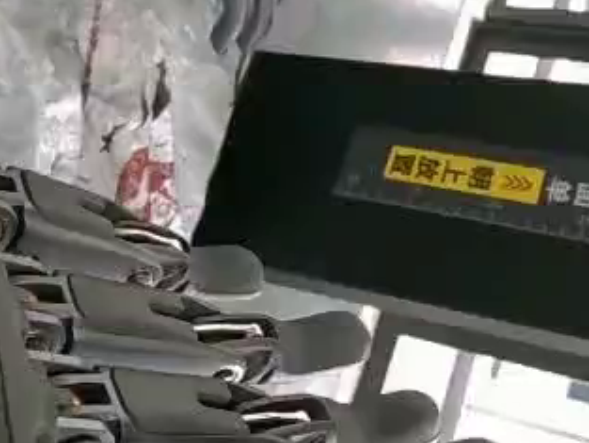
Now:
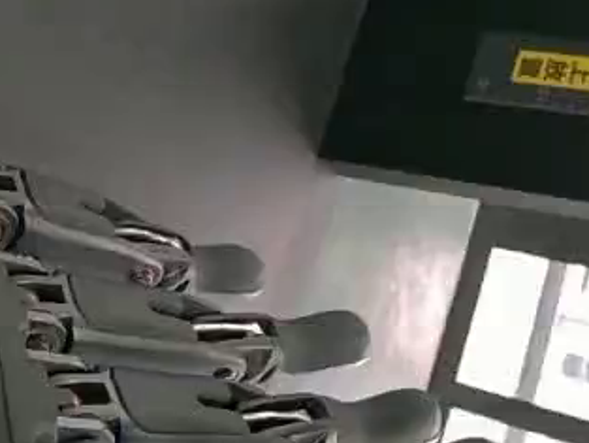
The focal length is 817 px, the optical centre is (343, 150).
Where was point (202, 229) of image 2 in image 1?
hidden
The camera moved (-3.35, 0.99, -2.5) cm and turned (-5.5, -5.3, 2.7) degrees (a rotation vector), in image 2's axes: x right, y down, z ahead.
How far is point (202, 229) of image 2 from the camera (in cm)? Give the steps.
Same point in image 1: hidden, so can't triangulate
Depth by eye ≈ 42.8 cm
